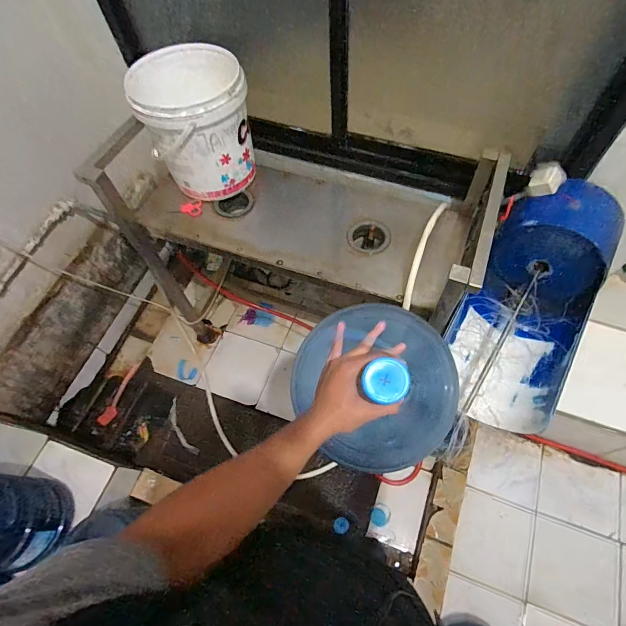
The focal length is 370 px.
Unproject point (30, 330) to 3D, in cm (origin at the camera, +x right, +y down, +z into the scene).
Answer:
(-96.4, 6.4, 131.5)

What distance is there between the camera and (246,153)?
1.149m

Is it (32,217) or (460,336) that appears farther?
(32,217)

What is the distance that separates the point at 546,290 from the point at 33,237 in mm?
1588

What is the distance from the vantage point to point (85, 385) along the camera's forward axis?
160.1 centimetres

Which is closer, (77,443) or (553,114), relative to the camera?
(553,114)

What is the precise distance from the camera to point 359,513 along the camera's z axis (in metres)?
1.356

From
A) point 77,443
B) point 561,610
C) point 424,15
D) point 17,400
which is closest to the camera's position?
point 424,15

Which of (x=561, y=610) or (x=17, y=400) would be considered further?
(x=17, y=400)

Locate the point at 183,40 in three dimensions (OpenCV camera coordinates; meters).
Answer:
(-0.369, -0.783, 1.118)

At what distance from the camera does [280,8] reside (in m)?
1.002

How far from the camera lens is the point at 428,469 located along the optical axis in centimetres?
137.6

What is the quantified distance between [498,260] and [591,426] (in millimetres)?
853

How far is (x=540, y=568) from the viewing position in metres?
1.209

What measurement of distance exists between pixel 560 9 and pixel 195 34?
941 mm

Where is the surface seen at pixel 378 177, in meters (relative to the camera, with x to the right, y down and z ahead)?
(0.222, -0.453, 1.258)

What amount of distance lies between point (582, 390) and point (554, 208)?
836 mm

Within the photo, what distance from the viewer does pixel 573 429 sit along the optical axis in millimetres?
1386

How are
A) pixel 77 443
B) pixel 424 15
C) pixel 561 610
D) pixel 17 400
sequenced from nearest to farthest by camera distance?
pixel 424 15 → pixel 561 610 → pixel 17 400 → pixel 77 443

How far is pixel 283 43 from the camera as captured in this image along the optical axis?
1056 mm

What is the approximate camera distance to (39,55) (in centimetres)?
119.0

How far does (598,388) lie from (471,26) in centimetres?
125.9

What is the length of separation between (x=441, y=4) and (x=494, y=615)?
183.5 centimetres
